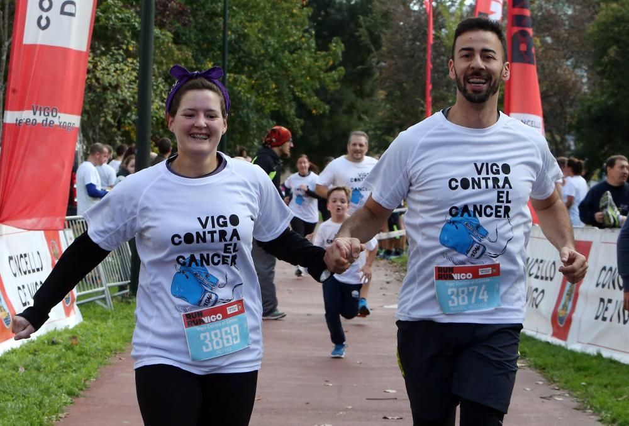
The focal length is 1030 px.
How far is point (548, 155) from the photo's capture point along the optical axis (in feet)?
16.0

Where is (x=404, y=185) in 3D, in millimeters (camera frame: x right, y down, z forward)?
(415, -124, 4715)

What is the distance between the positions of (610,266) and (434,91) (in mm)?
32089

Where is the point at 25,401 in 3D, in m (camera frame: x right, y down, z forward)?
(-1.99, 1.30, 7.06)

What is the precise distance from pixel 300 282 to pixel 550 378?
8666 millimetres

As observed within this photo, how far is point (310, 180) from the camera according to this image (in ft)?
64.1

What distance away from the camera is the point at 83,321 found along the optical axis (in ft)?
36.9

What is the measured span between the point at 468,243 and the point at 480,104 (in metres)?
0.64

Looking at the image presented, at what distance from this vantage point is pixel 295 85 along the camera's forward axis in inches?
1727

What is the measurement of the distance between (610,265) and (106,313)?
5702 mm

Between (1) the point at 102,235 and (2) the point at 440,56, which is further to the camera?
(2) the point at 440,56

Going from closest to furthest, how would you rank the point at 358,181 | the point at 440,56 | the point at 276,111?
the point at 358,181 < the point at 440,56 < the point at 276,111

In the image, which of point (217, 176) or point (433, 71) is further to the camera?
point (433, 71)

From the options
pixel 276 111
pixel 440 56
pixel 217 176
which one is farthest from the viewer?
pixel 276 111

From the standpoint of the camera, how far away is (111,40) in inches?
1094

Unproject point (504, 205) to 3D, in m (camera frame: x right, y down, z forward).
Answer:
(0.84, -0.03, 4.51)

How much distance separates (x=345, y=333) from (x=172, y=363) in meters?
7.47

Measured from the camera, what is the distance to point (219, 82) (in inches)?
173

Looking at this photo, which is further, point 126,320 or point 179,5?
point 179,5

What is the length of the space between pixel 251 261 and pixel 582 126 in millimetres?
43847

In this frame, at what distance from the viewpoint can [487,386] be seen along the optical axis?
429cm

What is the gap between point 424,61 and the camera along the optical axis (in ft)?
144

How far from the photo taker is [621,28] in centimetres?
4462
